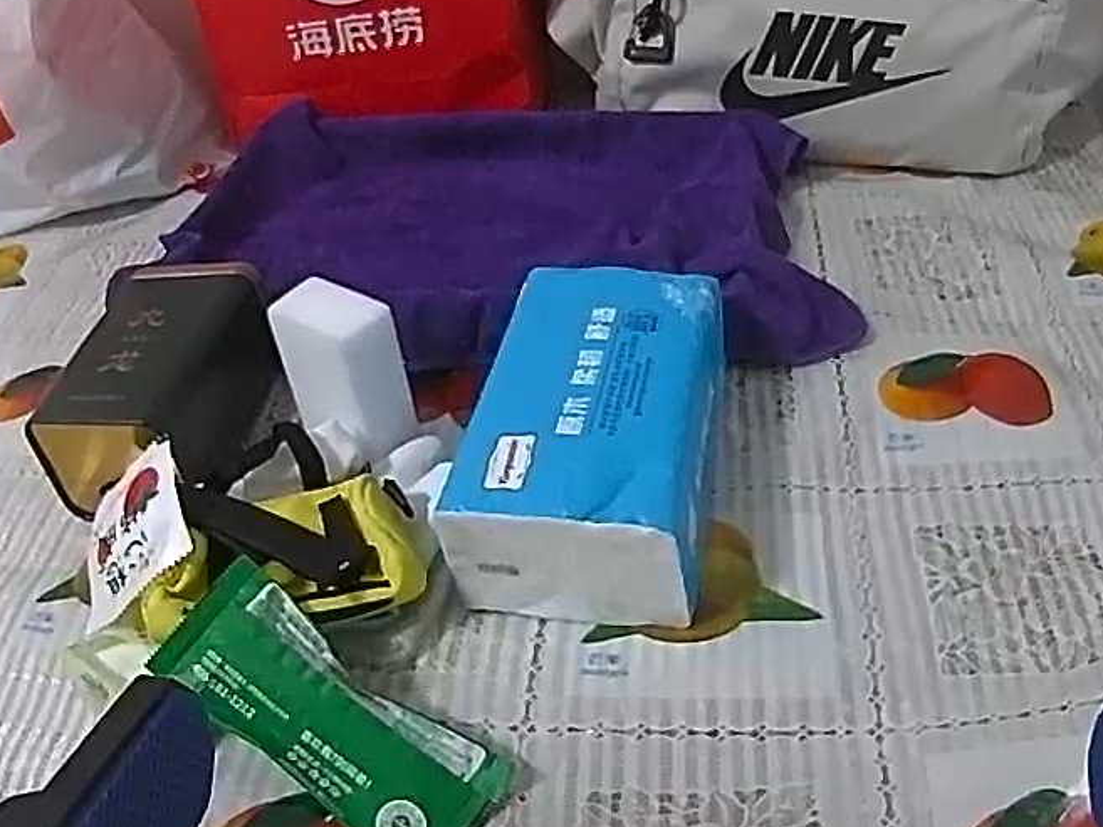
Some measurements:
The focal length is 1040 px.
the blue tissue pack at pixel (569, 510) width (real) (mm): 90
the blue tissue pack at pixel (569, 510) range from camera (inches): 13.9
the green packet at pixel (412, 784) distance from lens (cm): 32.0
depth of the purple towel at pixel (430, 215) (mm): 617
